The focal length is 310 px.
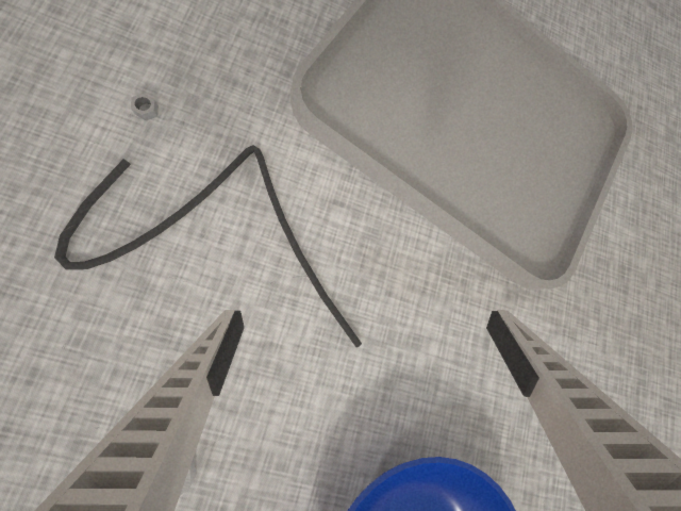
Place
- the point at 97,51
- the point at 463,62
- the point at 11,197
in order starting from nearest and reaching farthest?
the point at 11,197
the point at 97,51
the point at 463,62

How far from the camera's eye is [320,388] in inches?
7.67

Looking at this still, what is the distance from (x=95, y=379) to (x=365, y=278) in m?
0.16

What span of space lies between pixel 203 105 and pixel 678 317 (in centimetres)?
41.0

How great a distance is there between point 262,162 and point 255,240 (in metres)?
0.05

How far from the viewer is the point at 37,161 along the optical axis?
0.594 ft

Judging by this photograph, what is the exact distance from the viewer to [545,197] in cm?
25.1

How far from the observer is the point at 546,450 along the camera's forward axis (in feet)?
0.72

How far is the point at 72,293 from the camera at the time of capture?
0.17 metres

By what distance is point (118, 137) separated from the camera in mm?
192

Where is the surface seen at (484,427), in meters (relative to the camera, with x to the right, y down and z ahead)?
(0.098, 0.117, 0.213)

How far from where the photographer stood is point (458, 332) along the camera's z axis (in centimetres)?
22.0

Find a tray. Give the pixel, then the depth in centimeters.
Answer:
[469,126], 24.7 centimeters

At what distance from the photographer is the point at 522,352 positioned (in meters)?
0.11

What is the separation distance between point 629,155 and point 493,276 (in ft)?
0.61

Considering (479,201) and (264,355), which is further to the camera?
(479,201)

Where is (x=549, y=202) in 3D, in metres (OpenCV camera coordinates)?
(0.168, -0.042, 0.251)

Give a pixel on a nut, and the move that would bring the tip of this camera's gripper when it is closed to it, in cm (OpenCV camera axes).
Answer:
[139, 102], offset (-13.6, -12.2, 6.4)
